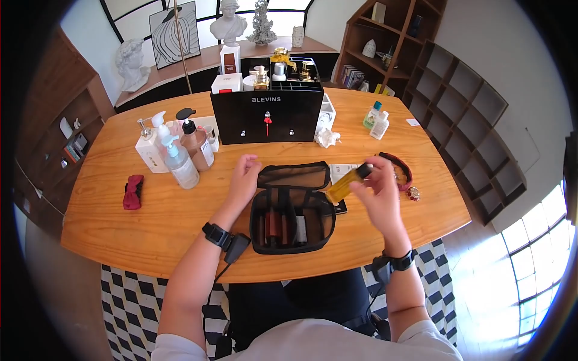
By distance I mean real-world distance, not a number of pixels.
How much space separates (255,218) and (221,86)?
1.124ft

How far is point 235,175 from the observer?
38.8 cm

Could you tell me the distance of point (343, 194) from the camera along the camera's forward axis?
0.350 metres

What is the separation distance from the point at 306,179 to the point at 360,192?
0.162 meters

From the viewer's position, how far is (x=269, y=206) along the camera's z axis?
0.421 metres

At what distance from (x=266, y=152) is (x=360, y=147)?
32.5 cm

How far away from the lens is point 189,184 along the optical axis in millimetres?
456

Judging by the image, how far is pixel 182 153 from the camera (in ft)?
1.289

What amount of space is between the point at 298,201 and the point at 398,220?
0.224 meters

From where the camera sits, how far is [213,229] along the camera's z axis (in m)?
0.331

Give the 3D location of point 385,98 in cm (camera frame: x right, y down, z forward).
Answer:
(50.7, -45.9, 89.0)

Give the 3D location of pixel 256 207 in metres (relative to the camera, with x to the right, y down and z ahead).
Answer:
(-0.092, 0.067, 0.424)

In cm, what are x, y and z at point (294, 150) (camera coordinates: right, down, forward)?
(-0.4, -8.9, 57.8)

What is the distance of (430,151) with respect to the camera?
0.680 m

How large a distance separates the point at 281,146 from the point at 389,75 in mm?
1840

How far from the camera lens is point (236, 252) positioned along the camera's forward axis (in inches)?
13.78

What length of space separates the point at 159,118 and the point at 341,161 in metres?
0.538

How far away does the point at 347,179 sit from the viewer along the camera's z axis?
0.331m

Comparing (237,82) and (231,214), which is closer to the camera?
(231,214)
